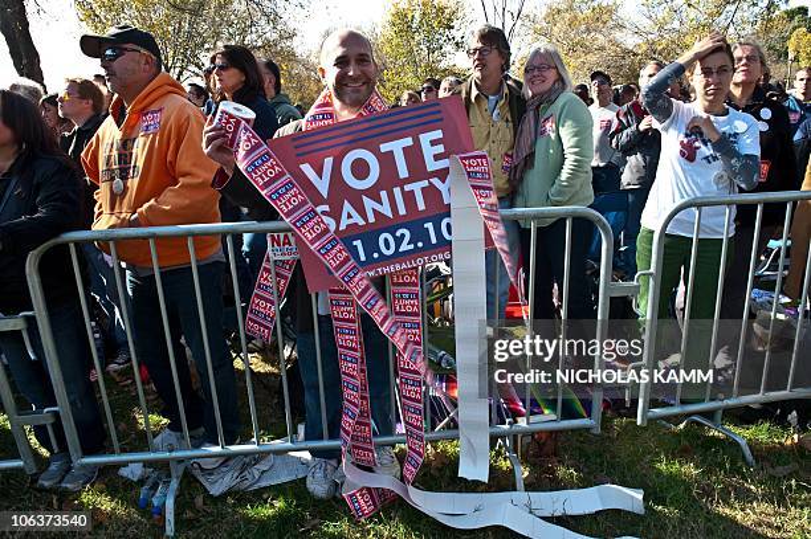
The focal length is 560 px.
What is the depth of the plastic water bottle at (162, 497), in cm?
280.3
